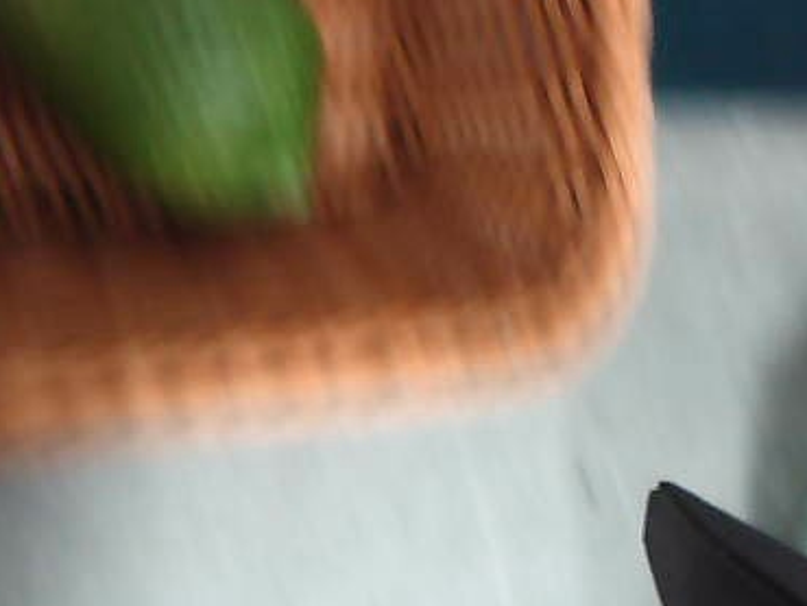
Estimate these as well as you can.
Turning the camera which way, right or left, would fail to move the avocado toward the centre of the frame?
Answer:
Right
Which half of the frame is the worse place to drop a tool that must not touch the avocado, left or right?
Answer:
Left
